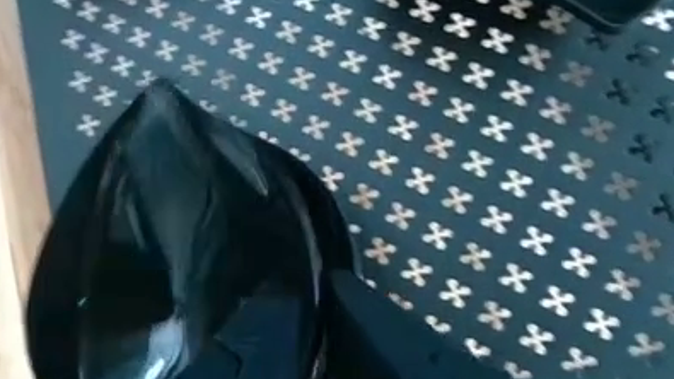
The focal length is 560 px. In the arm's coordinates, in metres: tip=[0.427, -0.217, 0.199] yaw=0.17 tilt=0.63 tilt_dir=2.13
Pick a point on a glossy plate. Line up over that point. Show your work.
Glossy plate: pixel (162, 272)
Where the gripper would land: (348, 298)
Gap right in the picture ≈ -0.037 m
Gap up in the picture ≈ 0.004 m
Picture right, in the arm's axes = (cos(yaw), sin(yaw)) = (cos(0.17), sin(0.17)) = (0.986, 0.169)
Picture up, in the arm's axes = (-sin(yaw), cos(yaw)) = (-0.169, 0.986)
Move = gap right · picture right + gap up · picture up = -0.037 · (0.986, 0.169) + 0.004 · (-0.169, 0.986) = (-0.037, -0.002) m
Goal = tip + move = (0.427, -0.217) + (-0.037, -0.002) = (0.390, -0.219) m
Distance to move = √((-0.037)² + (-0.002)²) = 0.037 m
Already lined up (within 0.02 m)? 0.037 ≥ 0.02, so no
